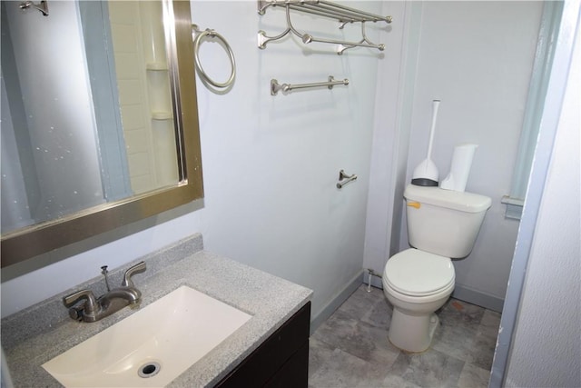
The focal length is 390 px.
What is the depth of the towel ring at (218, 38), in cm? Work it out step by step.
Endpoints: (211, 29), (217, 90)
True span ≈ 19.6 cm
Apparent span = √((217 − 211)² + (90 − 29)²) = 61 px
Distance from the camera = focal length × true span / apparent span = 390 × 19.6 / 61 = 125.3 cm
